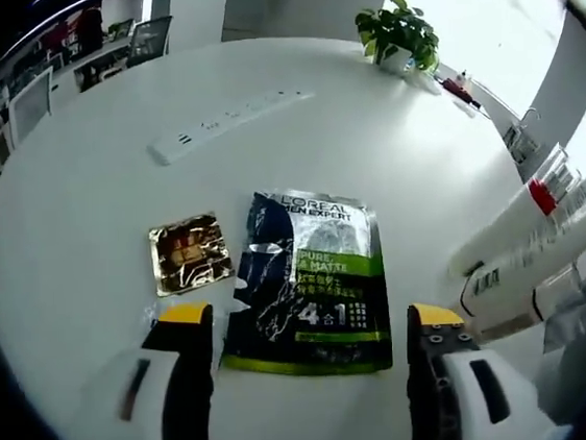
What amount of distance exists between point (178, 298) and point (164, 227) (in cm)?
6.3

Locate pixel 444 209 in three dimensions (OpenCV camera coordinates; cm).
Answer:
(19.3, -1.2, 23.3)

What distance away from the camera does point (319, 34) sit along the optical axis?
1.832 meters

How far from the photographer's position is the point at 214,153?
0.228 m

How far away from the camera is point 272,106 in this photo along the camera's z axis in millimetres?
308

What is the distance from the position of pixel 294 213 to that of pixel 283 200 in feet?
0.055

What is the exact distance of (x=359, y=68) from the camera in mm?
589

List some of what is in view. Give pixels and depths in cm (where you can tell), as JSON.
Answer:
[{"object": "potted plant", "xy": [397, 34], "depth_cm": 51.3}, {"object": "white power strip", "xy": [225, 123], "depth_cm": 26.6}, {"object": "white round table", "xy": [100, 188]}, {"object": "gold sachet", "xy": [190, 253], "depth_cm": 15.7}]

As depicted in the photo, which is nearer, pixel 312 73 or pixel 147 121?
pixel 147 121

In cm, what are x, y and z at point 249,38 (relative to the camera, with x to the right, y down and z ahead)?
(-68.0, -250.9, 225.5)

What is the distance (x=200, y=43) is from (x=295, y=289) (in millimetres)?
2860

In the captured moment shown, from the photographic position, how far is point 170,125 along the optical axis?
0.829ft

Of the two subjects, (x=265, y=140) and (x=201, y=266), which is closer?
(x=201, y=266)

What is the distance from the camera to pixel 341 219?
0.198 m

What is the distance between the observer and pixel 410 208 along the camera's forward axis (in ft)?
0.730

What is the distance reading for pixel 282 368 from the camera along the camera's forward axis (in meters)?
0.121

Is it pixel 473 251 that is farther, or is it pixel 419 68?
pixel 419 68

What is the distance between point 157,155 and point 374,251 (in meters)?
0.254
